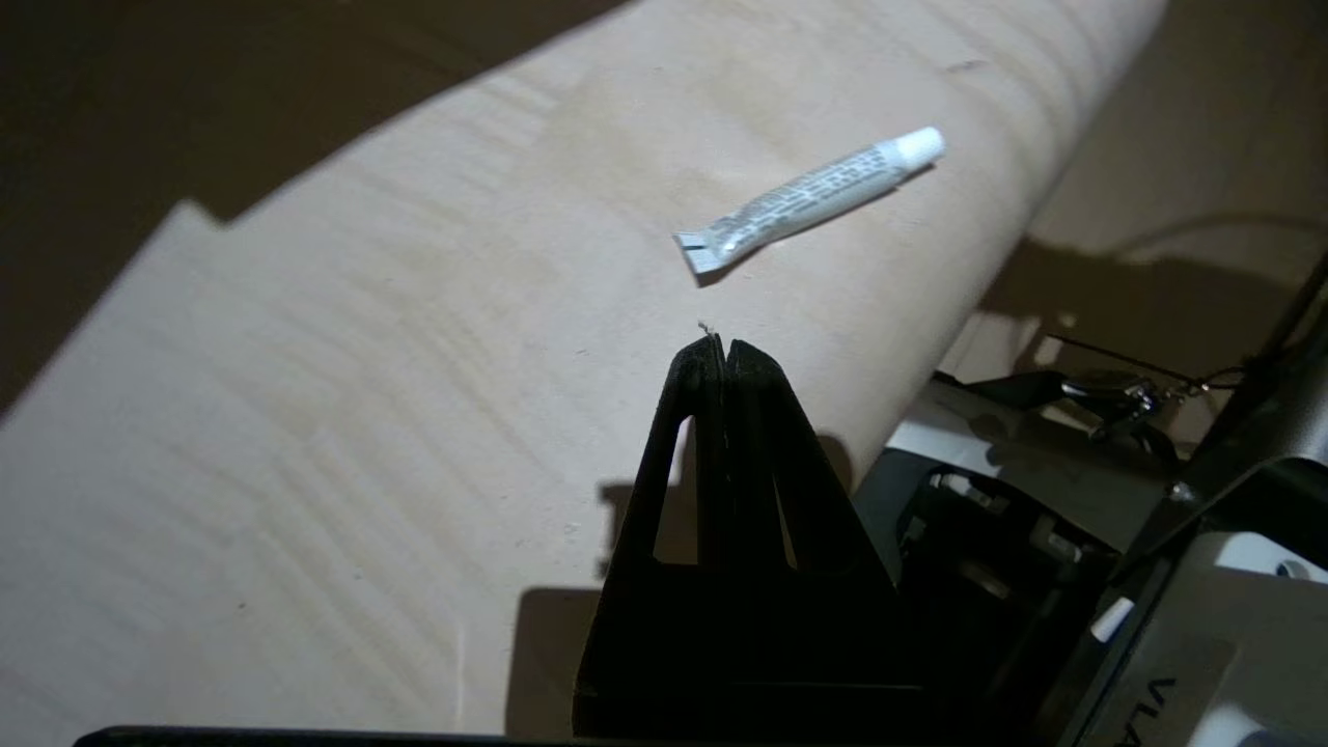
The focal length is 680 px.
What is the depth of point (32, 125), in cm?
20.5
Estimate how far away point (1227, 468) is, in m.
0.28
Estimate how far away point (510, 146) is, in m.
0.19
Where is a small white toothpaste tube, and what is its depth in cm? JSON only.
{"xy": [868, 172], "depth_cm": 17.7}
